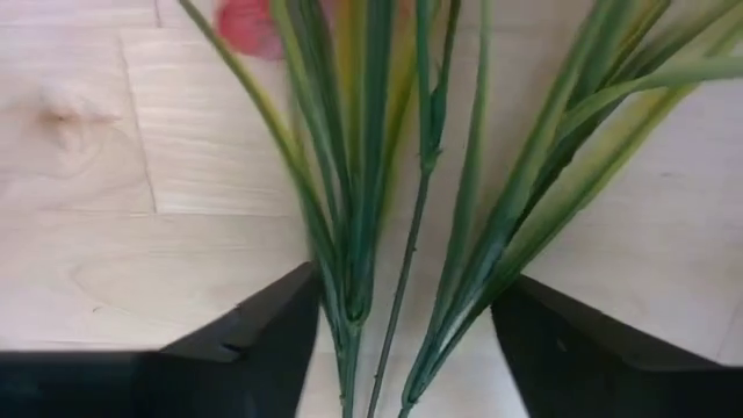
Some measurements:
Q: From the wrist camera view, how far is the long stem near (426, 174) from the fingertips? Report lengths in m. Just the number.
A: 0.031
